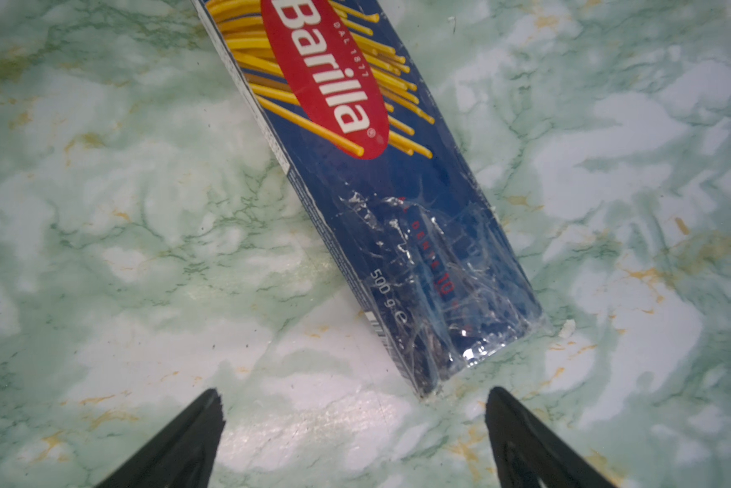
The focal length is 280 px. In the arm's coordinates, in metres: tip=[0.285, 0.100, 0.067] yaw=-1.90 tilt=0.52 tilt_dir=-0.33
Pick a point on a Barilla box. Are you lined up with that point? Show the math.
Barilla box: at (315, 58)
Where the gripper would land: (350, 349)
Gap right in the image: about -0.014 m
Gap up in the image: about 0.120 m
Image right, in the arm's axes = (cos(yaw), sin(yaw)) = (cos(-1.90), sin(-1.90)) = (-0.323, -0.946)
Image up, in the arm's axes = (-sin(yaw), cos(yaw)) = (0.946, -0.323)
Move = gap right * image right + gap up * image up = -0.014 * (-0.323, -0.946) + 0.120 * (0.946, -0.323) = (0.118, -0.026) m
Target = tip + move = (0.285, 0.100) + (0.118, -0.026) = (0.403, 0.074) m
Length of the move = sqrt(0.118^2 + (-0.026)^2) = 0.121 m
Lined up (within 0.02 m)? 0.121 >= 0.02, so no
